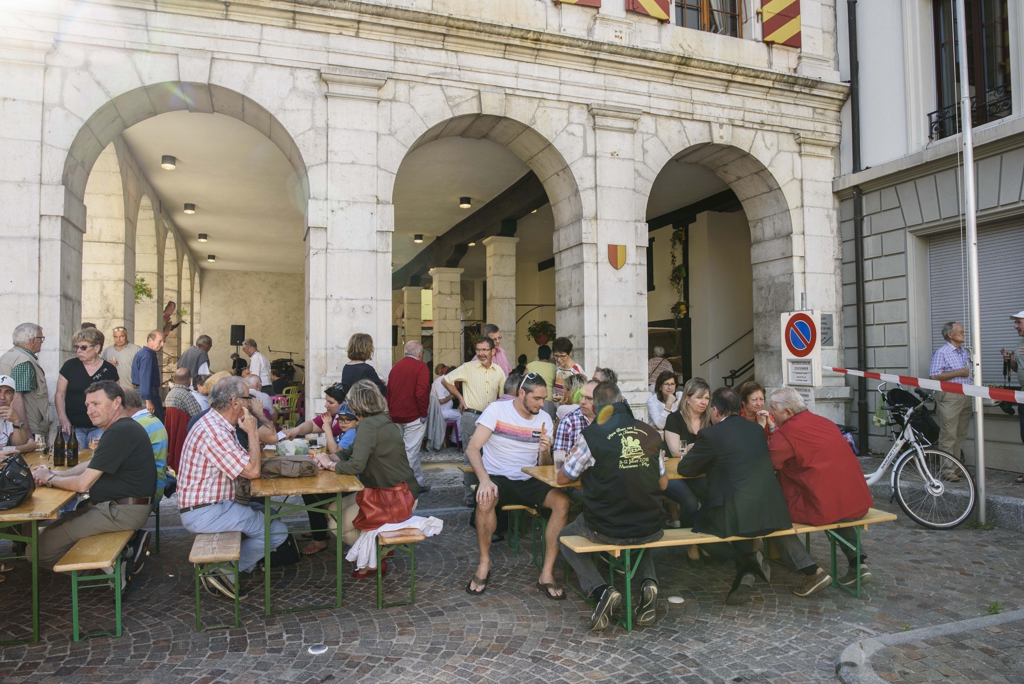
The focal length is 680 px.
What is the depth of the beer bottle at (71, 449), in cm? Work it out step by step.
Opposite edges: (72, 426), (72, 466)
Physical span ≈ 30.3 cm
Apparent span = 466 - 426 = 40 px
Depth = focal length × physical span / apparent span = 680 × 30.3 / 40 = 515.1 cm
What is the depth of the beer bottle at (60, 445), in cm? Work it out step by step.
Opposite edges: (59, 429), (59, 466)
Physical span ≈ 26.9 cm
Apparent span = 466 - 429 = 37 px
Depth = focal length × physical span / apparent span = 680 × 26.9 / 37 = 494.4 cm
